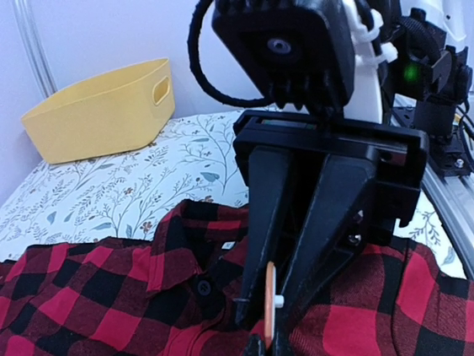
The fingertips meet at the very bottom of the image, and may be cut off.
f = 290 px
Operator: What vertical correction in the tool frame aligns the tool tip with the yellow basket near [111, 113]?
A) up 3.9 cm
B) down 3.9 cm
Robot: A) up 3.9 cm
Operator: Quick sanity check: is the clothing near [113, 320] closer than 27 cm to the end effector tips?
A) Yes
B) No
Robot: A) Yes
Operator: Say whether the yellow basket is left of the gripper.
A) No
B) Yes
Robot: B) Yes
